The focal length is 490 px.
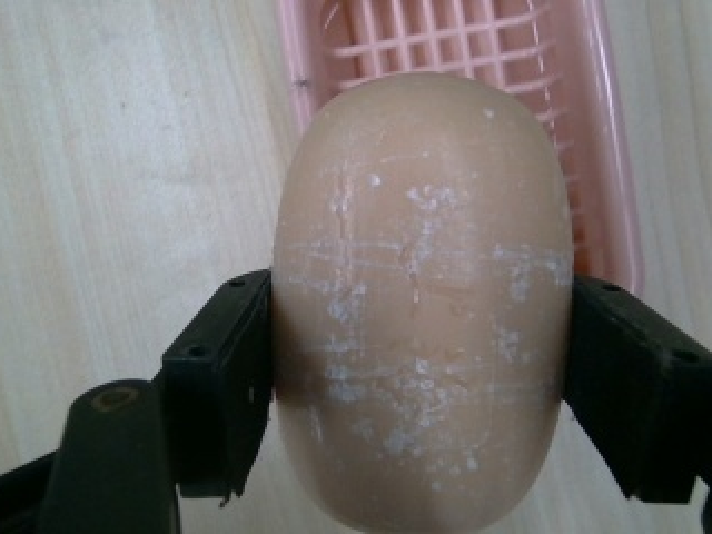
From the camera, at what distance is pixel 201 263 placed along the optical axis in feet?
0.541

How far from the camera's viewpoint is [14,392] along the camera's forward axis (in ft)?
0.557

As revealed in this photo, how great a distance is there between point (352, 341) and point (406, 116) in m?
0.037

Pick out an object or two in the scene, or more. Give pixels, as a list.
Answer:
- pink slotted soap dish (588, 123)

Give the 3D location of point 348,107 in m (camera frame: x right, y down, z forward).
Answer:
(-0.001, -0.027, 0.081)

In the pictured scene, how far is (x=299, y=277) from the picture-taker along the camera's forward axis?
0.080m

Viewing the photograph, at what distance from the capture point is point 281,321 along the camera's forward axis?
0.085m

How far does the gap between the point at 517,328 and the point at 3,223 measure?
0.174 meters

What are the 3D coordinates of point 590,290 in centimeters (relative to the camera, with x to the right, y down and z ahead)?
(4.1, 0.4, 8.3)

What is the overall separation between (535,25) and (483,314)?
0.123 m

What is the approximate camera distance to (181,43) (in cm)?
16.2

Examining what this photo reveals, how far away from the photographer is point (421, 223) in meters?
0.074

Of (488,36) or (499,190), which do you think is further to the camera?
(488,36)

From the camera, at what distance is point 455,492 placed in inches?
3.02

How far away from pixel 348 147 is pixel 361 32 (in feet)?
0.320

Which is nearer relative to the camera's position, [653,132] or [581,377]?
[581,377]

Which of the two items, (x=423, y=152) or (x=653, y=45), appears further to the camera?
(x=653, y=45)

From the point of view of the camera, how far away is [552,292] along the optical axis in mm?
80
